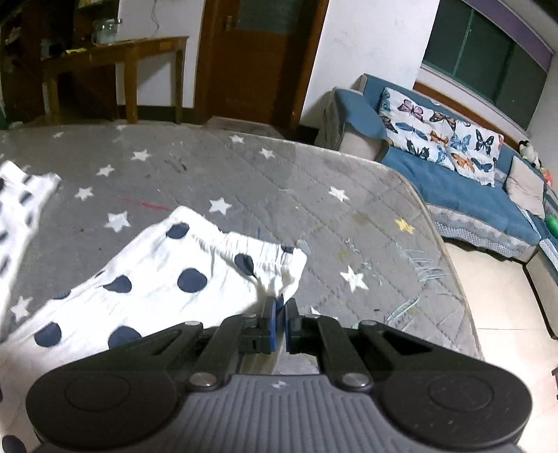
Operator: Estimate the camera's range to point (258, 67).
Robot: 5.7 feet, roughly.
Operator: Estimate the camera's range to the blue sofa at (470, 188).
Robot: 4.4 feet, roughly.
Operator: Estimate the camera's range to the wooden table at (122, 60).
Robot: 3.0 feet, roughly.
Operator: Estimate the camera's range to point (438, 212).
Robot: 4.0 feet, roughly.
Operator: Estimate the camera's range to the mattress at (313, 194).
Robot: 0.9 feet, roughly.
